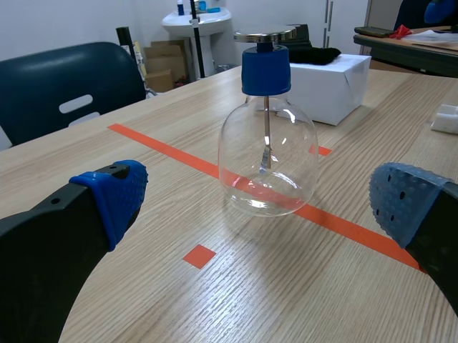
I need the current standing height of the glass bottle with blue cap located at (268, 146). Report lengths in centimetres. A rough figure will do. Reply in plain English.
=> I'd say 15 cm.
